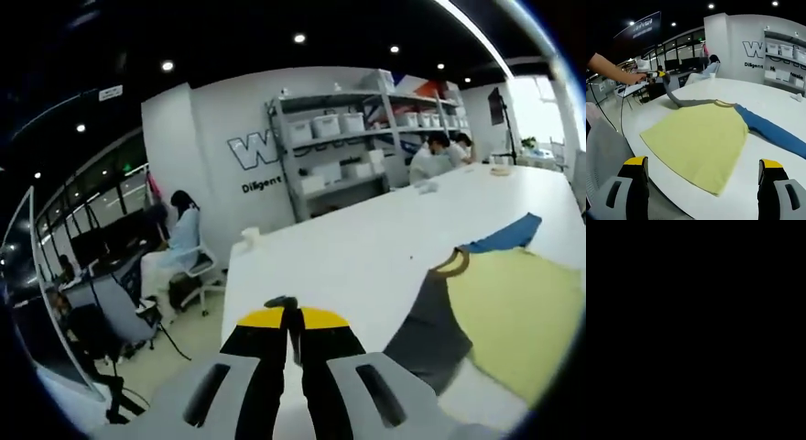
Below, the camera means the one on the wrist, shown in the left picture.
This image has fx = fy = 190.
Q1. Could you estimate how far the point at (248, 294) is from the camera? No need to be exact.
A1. approx. 48 centimeters

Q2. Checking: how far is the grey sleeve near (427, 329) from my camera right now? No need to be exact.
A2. approx. 22 centimeters

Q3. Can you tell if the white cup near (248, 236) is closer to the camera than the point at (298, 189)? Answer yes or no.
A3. yes

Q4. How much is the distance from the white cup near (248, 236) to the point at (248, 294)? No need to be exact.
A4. approx. 31 centimeters

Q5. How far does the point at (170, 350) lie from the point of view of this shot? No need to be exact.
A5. approx. 110 centimeters

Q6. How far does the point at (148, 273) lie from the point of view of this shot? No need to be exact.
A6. approx. 131 centimeters

